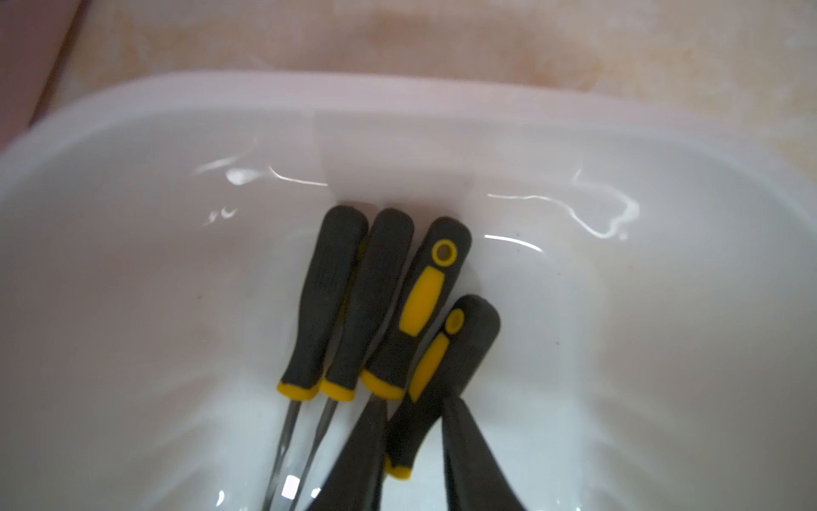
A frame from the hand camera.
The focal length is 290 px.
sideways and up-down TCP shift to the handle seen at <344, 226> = Left 22 mm; up 53 mm.
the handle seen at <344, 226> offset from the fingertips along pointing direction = 26 mm.
